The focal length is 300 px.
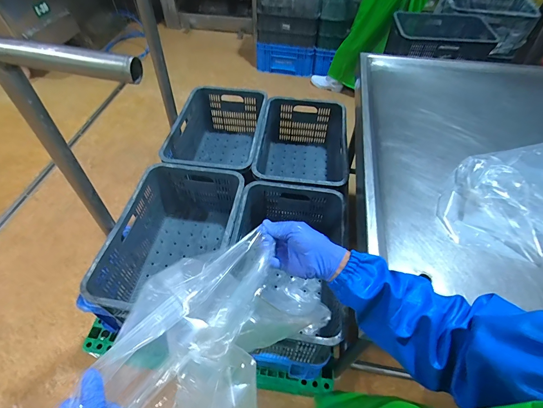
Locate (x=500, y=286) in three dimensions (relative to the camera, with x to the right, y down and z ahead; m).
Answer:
(0.506, 0.182, 0.672)

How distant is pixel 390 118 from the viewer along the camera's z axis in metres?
1.056

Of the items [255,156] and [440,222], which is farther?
[255,156]

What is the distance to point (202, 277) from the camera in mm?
445

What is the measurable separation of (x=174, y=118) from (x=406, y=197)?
38.34 inches

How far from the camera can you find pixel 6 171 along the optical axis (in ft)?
6.541

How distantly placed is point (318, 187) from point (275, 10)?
209.1 cm

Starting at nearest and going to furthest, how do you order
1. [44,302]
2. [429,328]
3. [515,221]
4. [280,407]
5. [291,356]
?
[429,328]
[515,221]
[291,356]
[280,407]
[44,302]

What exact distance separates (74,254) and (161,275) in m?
1.485

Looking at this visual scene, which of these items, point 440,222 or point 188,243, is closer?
point 440,222

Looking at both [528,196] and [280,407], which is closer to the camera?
[528,196]

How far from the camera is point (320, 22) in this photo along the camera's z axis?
99.00 inches

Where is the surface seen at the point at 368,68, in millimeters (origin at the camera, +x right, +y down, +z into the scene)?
(409, -567, 1274)

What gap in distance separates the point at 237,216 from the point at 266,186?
0.183m

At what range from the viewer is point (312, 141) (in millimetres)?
1618

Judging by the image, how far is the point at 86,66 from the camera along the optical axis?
1.620 ft

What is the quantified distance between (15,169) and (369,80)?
7.352 feet

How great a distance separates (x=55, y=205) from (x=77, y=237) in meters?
0.330

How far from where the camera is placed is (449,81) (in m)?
1.195

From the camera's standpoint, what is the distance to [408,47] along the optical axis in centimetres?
194.8

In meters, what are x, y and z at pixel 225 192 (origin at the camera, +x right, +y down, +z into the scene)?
(-0.180, -0.047, 1.189)

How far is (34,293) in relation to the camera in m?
1.478

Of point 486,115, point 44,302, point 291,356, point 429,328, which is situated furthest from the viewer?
point 44,302
